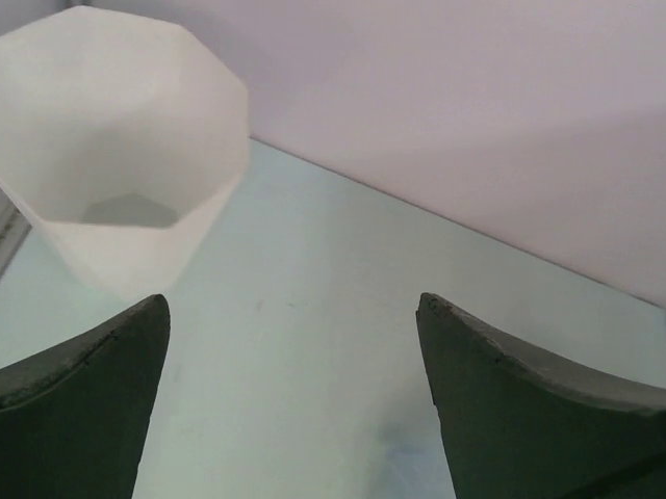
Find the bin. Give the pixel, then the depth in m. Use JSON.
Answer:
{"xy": [104, 146], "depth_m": 0.512}

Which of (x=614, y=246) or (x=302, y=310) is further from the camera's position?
(x=614, y=246)

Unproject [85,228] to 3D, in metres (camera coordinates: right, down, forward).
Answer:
(-0.176, -0.015, 0.304)

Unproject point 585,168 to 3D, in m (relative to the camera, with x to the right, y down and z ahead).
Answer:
(0.352, -0.113, 0.653)

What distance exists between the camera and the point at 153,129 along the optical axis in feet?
1.59

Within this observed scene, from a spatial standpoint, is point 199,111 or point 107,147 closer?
point 199,111

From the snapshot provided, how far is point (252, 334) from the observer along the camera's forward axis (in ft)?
2.00

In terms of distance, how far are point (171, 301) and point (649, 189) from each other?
0.69m

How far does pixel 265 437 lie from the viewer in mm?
564

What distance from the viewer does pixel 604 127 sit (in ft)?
1.92

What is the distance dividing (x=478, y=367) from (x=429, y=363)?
3.9cm

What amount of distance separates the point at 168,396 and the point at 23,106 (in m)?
0.36

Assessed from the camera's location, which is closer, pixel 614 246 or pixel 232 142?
pixel 232 142

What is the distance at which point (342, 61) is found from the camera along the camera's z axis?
0.57 metres

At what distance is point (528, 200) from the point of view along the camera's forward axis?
734 mm

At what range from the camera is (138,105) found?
1.504 ft

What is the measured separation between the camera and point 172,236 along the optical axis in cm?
36.5

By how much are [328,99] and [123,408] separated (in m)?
0.58
